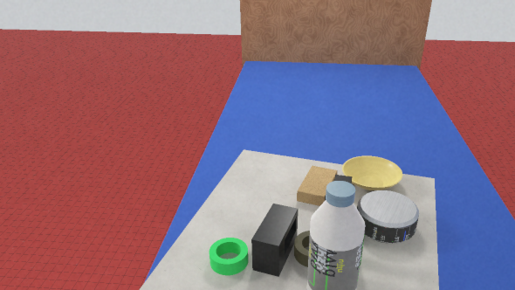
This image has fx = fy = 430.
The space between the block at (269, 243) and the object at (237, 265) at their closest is 1.0 centimetres.
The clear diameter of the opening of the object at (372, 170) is 9.3 centimetres.
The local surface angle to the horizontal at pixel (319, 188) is 0°.
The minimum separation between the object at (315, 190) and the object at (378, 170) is 0.9 centimetres.
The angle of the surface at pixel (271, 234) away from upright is 90°.
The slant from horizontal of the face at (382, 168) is 41°.
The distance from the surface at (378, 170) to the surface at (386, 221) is 17.3 centimetres.
